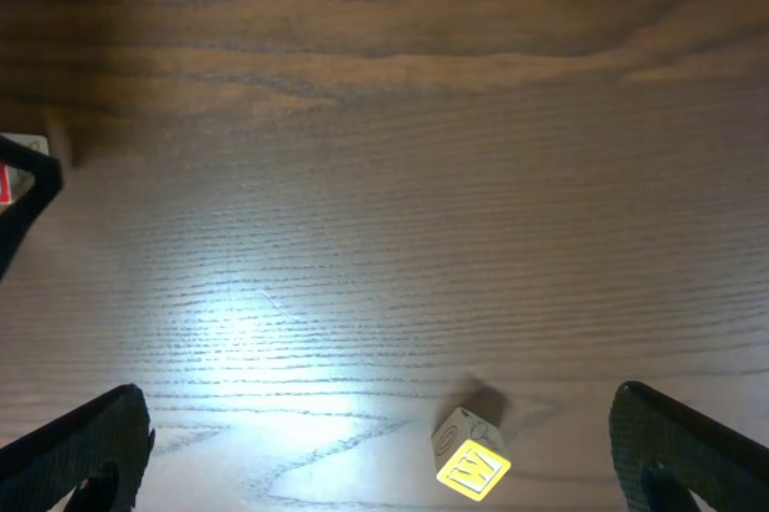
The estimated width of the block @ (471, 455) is 0.04 m.
